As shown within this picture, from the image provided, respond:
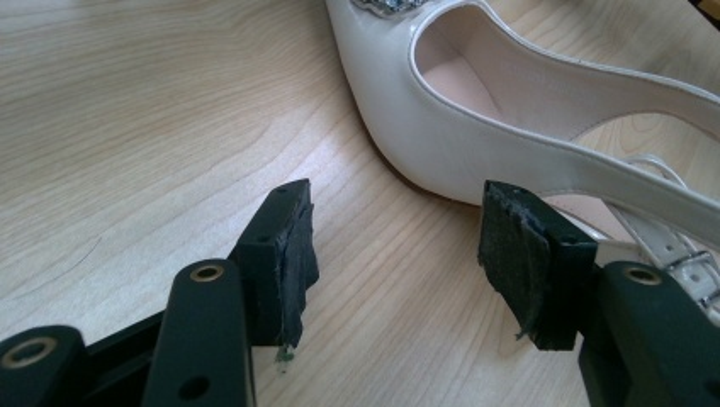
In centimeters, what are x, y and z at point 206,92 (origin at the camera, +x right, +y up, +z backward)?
(-6.0, 4.3, -14.4)

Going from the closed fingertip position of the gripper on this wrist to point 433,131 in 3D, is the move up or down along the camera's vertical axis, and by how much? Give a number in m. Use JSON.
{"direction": "up", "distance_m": 0.033}

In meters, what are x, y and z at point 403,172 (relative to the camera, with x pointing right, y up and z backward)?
(0.019, 0.013, -0.153)

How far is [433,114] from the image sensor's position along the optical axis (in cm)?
13.2

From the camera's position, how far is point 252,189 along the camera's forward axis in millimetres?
135

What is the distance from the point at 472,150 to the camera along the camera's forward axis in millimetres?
126

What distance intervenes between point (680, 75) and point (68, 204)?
43.2 centimetres

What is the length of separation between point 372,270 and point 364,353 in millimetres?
30

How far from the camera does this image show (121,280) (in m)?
0.109

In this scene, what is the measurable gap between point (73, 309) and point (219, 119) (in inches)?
3.07

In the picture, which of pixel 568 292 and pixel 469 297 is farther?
pixel 469 297

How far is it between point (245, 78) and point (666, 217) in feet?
0.487

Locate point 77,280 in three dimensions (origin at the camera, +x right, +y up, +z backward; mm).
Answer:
(-81, -22, -105)

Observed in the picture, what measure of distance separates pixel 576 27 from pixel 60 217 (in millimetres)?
338

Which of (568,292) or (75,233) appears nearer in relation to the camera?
(568,292)

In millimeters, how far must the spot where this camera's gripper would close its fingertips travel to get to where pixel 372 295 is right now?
36

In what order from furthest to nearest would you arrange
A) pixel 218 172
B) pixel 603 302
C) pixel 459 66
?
pixel 459 66 > pixel 218 172 > pixel 603 302

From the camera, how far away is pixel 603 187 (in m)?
0.099

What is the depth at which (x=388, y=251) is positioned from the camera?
0.474ft

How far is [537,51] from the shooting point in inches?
6.09

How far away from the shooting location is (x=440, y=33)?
0.610ft

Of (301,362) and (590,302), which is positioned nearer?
(590,302)

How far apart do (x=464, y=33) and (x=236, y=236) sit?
14.2 cm

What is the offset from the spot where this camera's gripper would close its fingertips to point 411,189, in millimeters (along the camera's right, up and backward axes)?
(13, 13, -49)

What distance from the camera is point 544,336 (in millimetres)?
78

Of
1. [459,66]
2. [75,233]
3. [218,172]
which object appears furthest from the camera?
[459,66]

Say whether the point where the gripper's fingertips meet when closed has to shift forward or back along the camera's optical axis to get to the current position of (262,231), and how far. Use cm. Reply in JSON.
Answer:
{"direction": "back", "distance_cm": 4.0}
